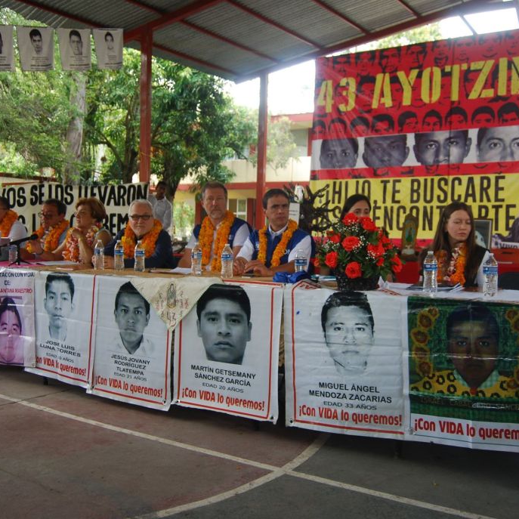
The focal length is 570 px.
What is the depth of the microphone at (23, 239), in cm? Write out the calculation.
Opposite edges: (8, 244), (38, 235)
Actual size across the line of sight: about 30.9 cm
Apparent size = sqrt((38 - 8)^2 + (244 - 235)^2) = 31 px
Distance from the camera = focal length * actual size / apparent size = 570 * 30.9 / 31 = 568.2 cm
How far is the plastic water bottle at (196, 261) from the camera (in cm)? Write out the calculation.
Opposite edges: (197, 244), (197, 274)
Actual size across the line of sight: about 26.7 cm
Apparent size = 274 - 244 = 30 px
Distance from the camera = focal length * actual size / apparent size = 570 * 26.7 / 30 = 507.3 cm
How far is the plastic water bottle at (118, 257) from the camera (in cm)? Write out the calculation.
Opposite edges: (119, 240), (119, 270)
Actual size across the line of sight: about 28.1 cm
Apparent size = 270 - 240 = 30 px
Distance from the camera = focal length * actual size / apparent size = 570 * 28.1 / 30 = 533.9 cm
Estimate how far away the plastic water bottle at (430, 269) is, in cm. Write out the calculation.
Opposite edges: (430, 250), (430, 293)
Actual size across the line of sight: about 29.0 cm
Apparent size = 293 - 250 = 43 px
Distance from the camera = focal length * actual size / apparent size = 570 * 29.0 / 43 = 384.4 cm
